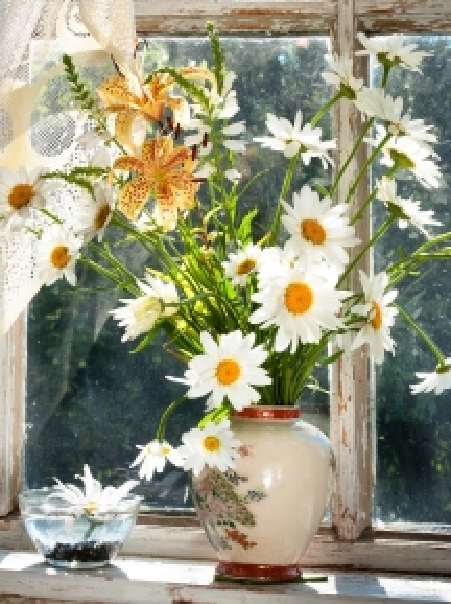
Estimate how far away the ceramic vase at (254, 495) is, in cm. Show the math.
Endpoints: (261, 406), (261, 581)
Physical size ≈ 24.6 cm
Apparent size = 581 − 406 = 175 px
Focal length ≈ 1240 px
Distance = focal length × physical size / apparent size = 1240 × 24.6 / 175 = 174.3 cm
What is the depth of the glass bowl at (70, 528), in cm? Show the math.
Endpoints: (19, 506), (137, 517)
Physical size ≈ 18.3 cm
Apparent size = √((137 − 19)² + (517 − 506)²) = 119 px
Distance = focal length × physical size / apparent size = 1240 × 18.3 / 119 = 190.7 cm
